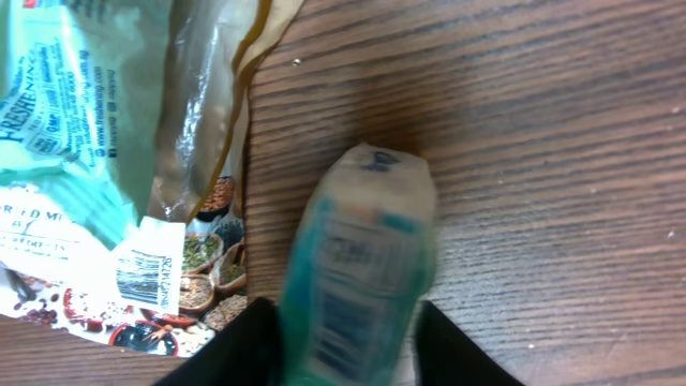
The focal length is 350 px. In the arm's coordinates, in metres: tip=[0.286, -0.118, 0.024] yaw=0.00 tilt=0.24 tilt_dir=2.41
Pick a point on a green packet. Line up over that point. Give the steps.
Green packet: at (84, 47)
Going straight down, the gripper lands at: (340, 317)
Error right in the image ≈ -0.045 m
Error up in the image ≈ 0.067 m
Image right, in the arm's axes = (cos(yaw), sin(yaw)) = (cos(0.00), sin(0.00)) = (1.000, 0.000)
Image up, in the arm's axes = (-sin(yaw), cos(yaw)) = (0.000, 1.000)
Move = error right * image right + error up * image up = -0.045 * (1.000, 0.000) + 0.067 * (0.000, 1.000) = (-0.045, 0.067) m
Goal = tip + move = (0.286, -0.118) + (-0.045, 0.067) = (0.241, -0.051) m
Distance to move = sqrt((-0.045)^2 + 0.067^2) = 0.081 m
Lined up already (within 0.02 m)? 0.081 >= 0.02, so no
